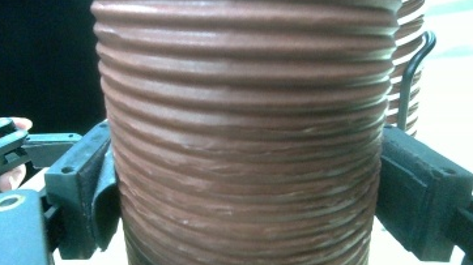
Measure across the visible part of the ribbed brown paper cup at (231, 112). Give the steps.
Actual size: about 6.1 cm
Edge pixels: (107, 112), (384, 112)
Apparent size = 384 - 107 = 277 px
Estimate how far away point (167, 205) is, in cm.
6.0
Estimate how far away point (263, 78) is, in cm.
4.9
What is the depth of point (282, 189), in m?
0.06
